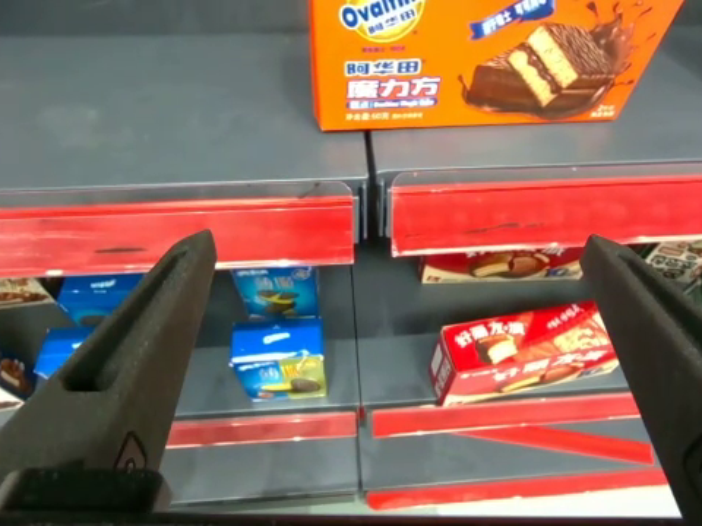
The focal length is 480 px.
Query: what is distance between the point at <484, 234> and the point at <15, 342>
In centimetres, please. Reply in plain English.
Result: Around 62.5 centimeters, point to point.
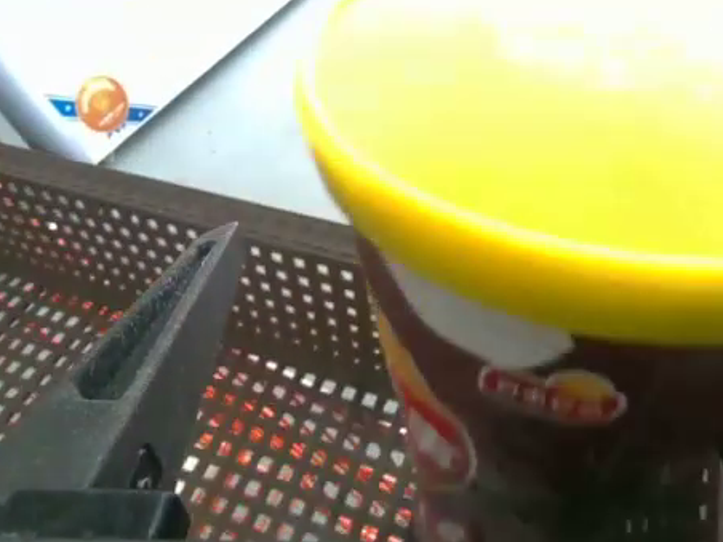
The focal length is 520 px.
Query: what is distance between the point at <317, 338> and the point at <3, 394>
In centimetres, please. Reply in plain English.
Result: Around 17.8 centimeters, point to point.
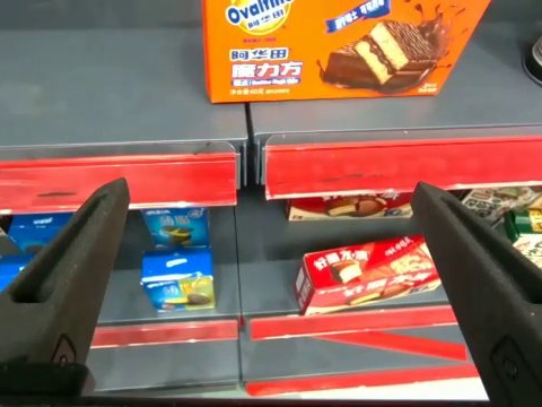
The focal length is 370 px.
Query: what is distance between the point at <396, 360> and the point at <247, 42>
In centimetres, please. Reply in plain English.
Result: Around 91.9 centimeters, point to point.
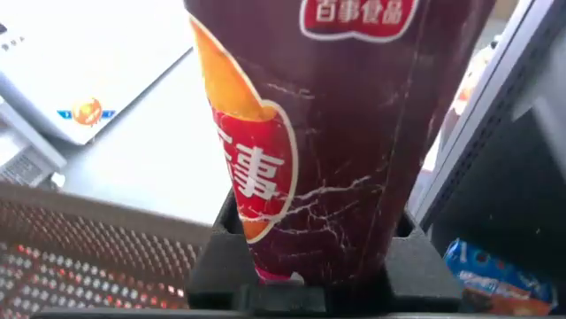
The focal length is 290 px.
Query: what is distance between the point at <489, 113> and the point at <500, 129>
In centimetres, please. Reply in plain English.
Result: Around 2.8 centimeters, point to point.
